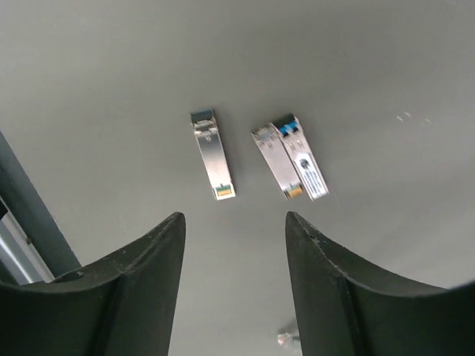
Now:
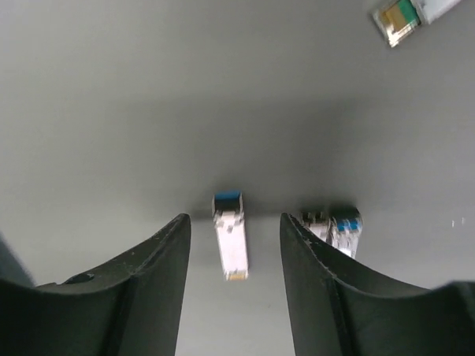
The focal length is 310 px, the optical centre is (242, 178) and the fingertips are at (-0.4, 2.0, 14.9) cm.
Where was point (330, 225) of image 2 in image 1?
[276, 133]
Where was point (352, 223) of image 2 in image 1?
[292, 125]
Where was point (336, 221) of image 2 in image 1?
[278, 128]
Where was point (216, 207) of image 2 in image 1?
[192, 120]
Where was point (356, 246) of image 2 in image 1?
[307, 145]
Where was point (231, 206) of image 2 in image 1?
[205, 117]
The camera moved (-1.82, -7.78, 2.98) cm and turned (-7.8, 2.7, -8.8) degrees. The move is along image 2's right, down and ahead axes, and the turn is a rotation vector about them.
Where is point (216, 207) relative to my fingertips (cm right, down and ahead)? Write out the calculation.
In image 1: (192, 120)
Lens distortion: small
Without the rotation = (192, 120) rotated by (7.8, -2.7, 8.8) degrees = (188, 66)
Disparity in y = 66 - 207 = -141 px
Pixels from centre = 66 - 178 = -112 px
Depth = (focal length * move down - pixels from centre * move ahead) / disparity = (310 * (-7.78) - (-112) * 2.98) / (-141) = (-2411.8 - (-333.76)) / (-141) = -2078.04 / (-141) = 14.7 cm
Right of the camera = (x - centre x) * depth / focal length = (216 - 242) * 14.7 / 310 = -1.2 cm
Down from the camera = (y - centre y) * depth / focal length = (207 - 178) * 14.7 / 310 = 1.4 cm
Offset = (right, down, depth) - fingertips = (-1.2, 1.4, 14.7) - (-0.4, 2.0, 14.9) = (-0.8, -0.6, -0.2) cm
Is that point where the fingertips would close? yes
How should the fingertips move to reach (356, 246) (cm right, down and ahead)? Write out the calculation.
In image 1: (307, 145)
Lens distortion: small
Without the rotation = (307, 145) rotated by (7.8, -2.7, 8.8) degrees = (301, 112)
Disparity in y = 112 - 246 = -134 px
Pixels from centre = 112 - 178 = -66 px
Depth = (focal length * move down - pixels from centre * move ahead) / disparity = (310 * (-7.78) - (-66) * 2.98) / (-134) = (-2411.8 - (-196.68)) / (-134) = -2215.12 / (-134) = 16.5 cm
Right of the camera = (x - centre x) * depth / focal length = (356 - 242) * 16.5 / 310 = 6.1 cm
Down from the camera = (y - centre y) * depth / focal length = (246 - 178) * 16.5 / 310 = 3.6 cm
Offset = (right, down, depth) - fingertips = (6.1, 3.6, 16.5) - (-0.4, 2.0, 14.9) = (6.5, 1.6, 1.6) cm
Is that point where the fingertips would close? no
